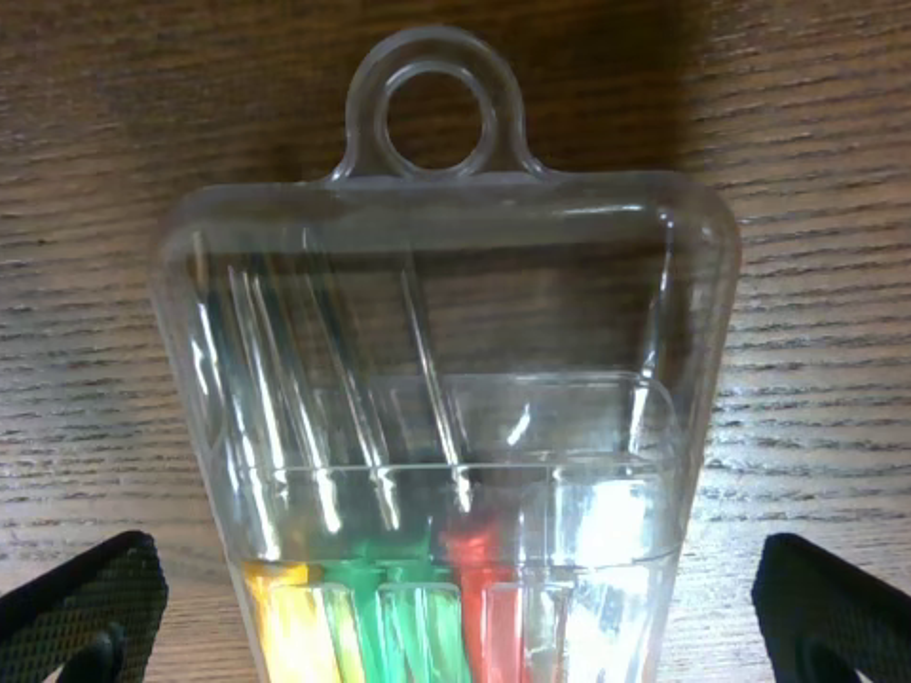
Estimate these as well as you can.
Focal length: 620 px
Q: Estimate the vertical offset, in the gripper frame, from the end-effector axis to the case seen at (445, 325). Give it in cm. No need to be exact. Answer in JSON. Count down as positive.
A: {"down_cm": -3}
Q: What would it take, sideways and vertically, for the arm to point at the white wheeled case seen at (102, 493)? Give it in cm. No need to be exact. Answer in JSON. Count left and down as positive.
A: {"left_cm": null, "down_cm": null}
